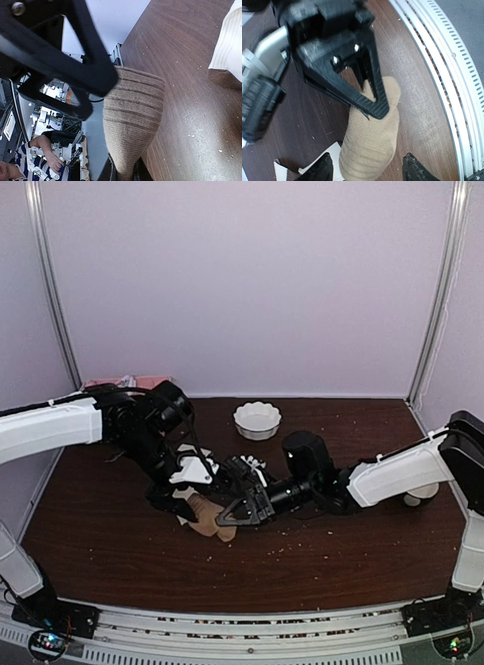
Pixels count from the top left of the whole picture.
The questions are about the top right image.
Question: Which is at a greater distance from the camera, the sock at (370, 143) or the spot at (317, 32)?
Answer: Probably the sock at (370, 143).

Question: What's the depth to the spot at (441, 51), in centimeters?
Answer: Around 24.4 centimeters.

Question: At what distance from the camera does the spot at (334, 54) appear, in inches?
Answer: It's about 3.3 inches away.

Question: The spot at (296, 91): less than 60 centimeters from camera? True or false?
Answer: true

